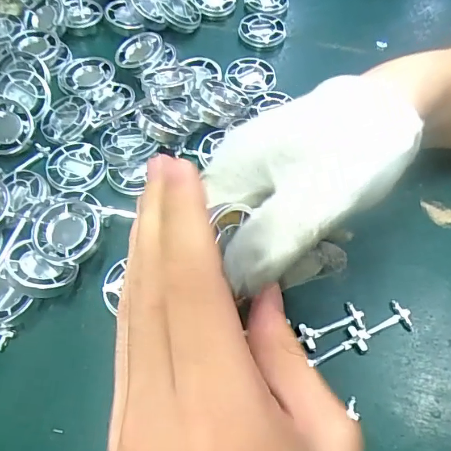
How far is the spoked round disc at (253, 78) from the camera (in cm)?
34.6
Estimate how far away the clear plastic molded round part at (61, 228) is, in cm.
25.8
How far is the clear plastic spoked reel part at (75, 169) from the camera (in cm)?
29.7
